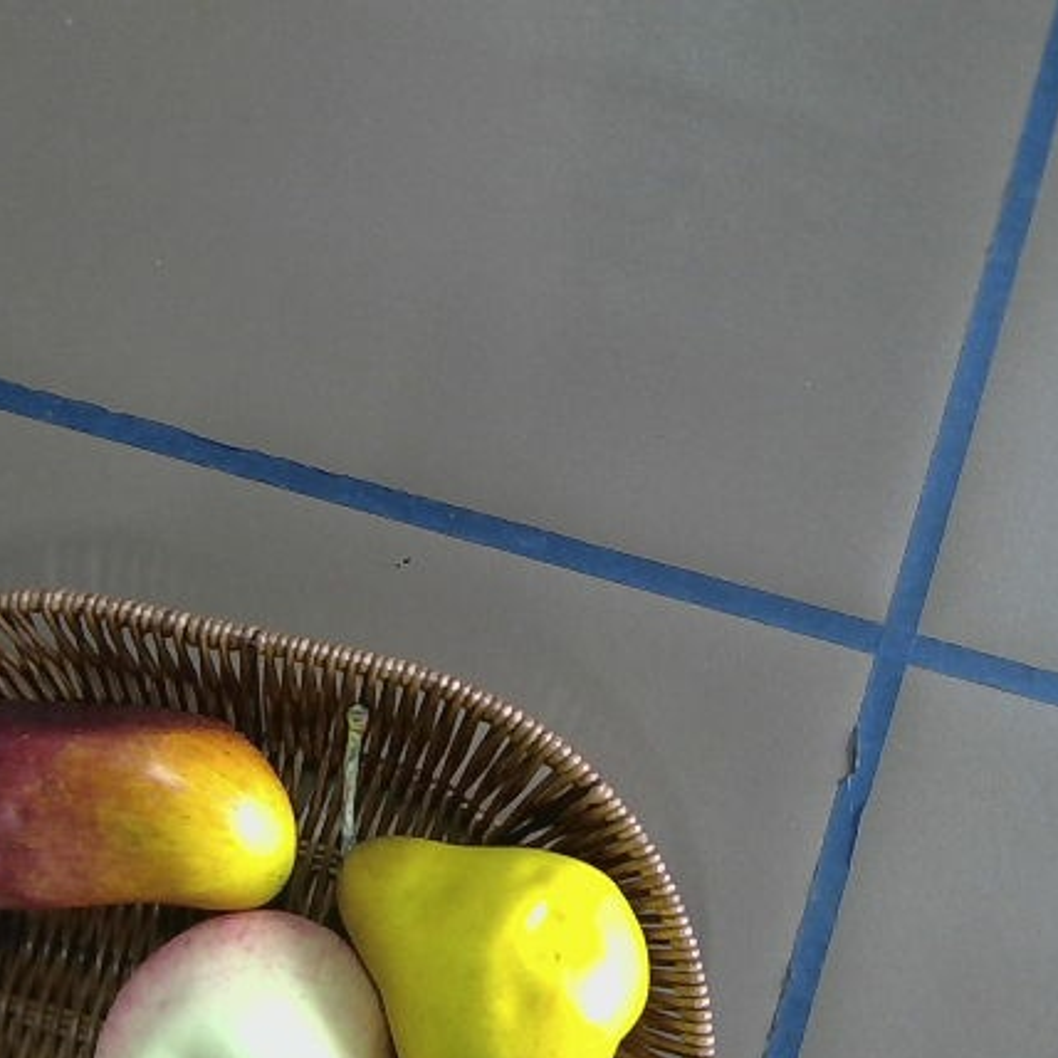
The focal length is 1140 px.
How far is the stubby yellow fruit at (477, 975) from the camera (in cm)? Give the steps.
Physical size ≈ 7.1 cm
Opposite edges: (386, 1013), (631, 913)
Size in the image = sqrt((631 - 386)^2 + (1013 - 913)^2) = 265 px
Distance = focal length * physical size / size in the image = 1140 * 7.1 / 265 = 30.5 cm
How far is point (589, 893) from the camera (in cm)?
30.3
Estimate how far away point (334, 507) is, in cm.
37.6
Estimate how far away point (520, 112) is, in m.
0.38
